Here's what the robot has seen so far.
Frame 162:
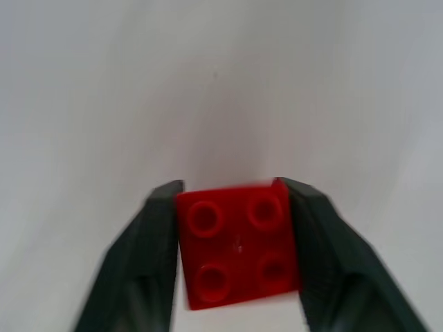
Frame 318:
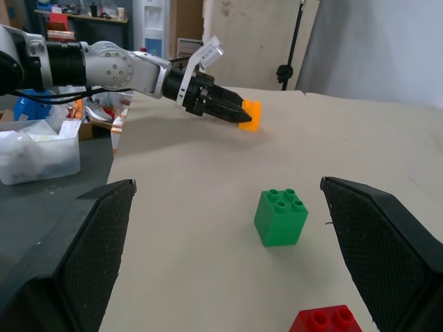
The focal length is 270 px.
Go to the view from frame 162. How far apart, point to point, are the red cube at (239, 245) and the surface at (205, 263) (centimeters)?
1.0
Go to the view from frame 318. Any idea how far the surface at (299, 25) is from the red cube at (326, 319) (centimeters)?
126.6
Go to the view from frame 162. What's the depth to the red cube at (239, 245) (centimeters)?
7.6
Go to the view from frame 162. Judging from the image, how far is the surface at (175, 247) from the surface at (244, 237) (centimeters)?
1.9
